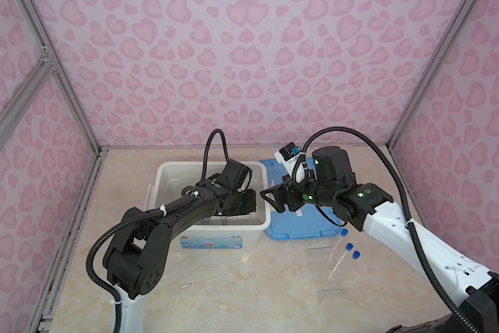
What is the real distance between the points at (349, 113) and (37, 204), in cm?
109.1
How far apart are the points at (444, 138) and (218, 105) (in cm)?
74.9
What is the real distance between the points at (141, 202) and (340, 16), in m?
0.85
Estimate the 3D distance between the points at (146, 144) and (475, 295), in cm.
110.7
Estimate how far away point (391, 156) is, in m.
1.25
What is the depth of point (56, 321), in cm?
83.2
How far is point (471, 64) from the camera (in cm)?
86.6
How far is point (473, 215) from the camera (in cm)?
87.6
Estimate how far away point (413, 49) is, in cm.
96.6
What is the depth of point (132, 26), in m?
0.91
